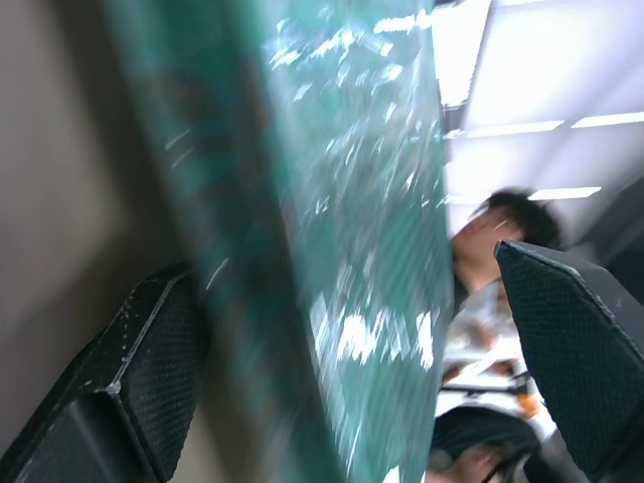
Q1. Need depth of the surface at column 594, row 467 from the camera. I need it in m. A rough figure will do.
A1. 0.07m from the camera.

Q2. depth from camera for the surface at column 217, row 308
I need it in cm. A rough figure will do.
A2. I'd say 8cm.

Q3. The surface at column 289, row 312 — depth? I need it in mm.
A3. Roughly 72mm.

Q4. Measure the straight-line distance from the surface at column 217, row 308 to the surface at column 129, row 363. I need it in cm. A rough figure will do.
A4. Roughly 2cm in a straight line.

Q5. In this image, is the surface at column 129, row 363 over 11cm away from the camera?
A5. no

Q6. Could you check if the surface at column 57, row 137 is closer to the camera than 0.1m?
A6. yes

